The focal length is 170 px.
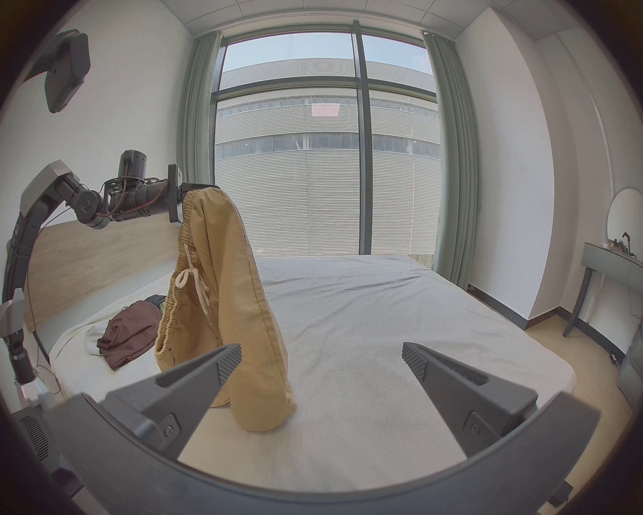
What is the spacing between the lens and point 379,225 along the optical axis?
1466 millimetres

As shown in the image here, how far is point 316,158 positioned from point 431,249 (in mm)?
1378

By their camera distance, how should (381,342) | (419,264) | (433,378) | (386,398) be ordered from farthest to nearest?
(419,264)
(381,342)
(386,398)
(433,378)

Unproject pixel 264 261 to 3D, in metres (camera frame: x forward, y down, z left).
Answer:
(1.336, 0.031, 0.452)

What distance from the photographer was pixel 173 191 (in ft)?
0.75

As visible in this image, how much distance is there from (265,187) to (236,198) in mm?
295

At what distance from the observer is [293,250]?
1620 mm

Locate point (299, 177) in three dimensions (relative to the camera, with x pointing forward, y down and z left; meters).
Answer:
(1.459, -0.709, 0.196)

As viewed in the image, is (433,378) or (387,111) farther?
(387,111)

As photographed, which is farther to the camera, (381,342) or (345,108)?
(345,108)

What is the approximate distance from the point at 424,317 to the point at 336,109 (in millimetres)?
1766

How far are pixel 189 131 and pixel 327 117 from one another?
1259 millimetres

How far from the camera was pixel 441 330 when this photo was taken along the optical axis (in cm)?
49.2

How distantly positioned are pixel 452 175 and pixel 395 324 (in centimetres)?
147.0

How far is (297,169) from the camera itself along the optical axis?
4.720 ft

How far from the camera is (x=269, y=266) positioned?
122.6 centimetres

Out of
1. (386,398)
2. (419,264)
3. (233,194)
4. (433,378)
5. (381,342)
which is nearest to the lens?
(433,378)

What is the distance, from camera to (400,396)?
0.29 metres

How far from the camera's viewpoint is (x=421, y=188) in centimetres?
138.6

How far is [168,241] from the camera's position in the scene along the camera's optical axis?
3.660 feet

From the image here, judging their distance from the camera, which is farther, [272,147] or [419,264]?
[272,147]

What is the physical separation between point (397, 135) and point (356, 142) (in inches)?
14.90

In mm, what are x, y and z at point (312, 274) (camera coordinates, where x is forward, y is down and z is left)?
(1055, 103, 55)
